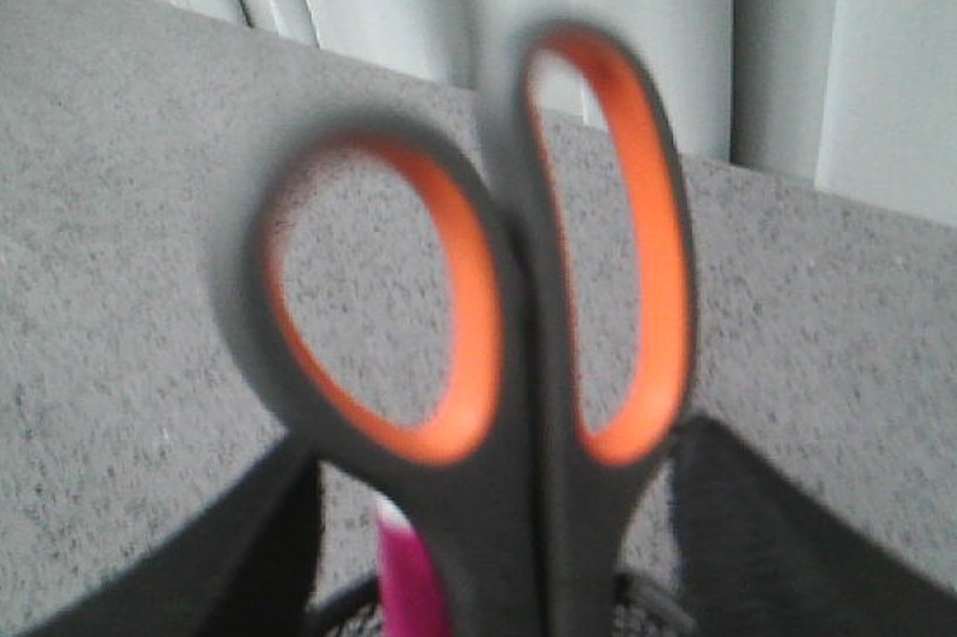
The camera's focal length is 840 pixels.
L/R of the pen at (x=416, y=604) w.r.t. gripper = left
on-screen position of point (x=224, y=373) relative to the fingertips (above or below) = above
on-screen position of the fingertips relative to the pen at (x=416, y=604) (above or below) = above
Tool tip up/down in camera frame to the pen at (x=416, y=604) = down
